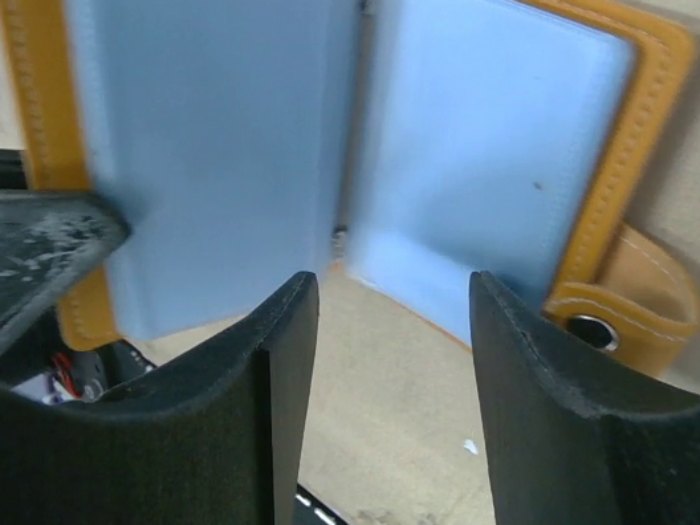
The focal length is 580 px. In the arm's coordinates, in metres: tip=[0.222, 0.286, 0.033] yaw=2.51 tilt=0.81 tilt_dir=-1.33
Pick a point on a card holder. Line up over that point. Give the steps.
Card holder: pixel (332, 94)
Going straight down, the gripper lands at: (419, 265)
Error right in the image ≈ -0.022 m
Error up in the image ≈ 0.045 m
Image right, in the arm's axes = (cos(yaw), sin(yaw)) = (cos(2.51), sin(2.51)) = (-0.807, 0.590)
Image up, in the arm's axes = (-sin(yaw), cos(yaw)) = (-0.590, -0.807)
Move = error right × image right + error up × image up = -0.022 × (-0.807, 0.590) + 0.045 × (-0.590, -0.807) = (-0.009, -0.049) m
Goal = tip + move = (0.222, 0.286) + (-0.009, -0.049) = (0.213, 0.237) m
Length of the move = √((-0.009)² + (-0.049)²) = 0.050 m
Lined up already (within 0.02 m)? 0.050 ≥ 0.02, so no
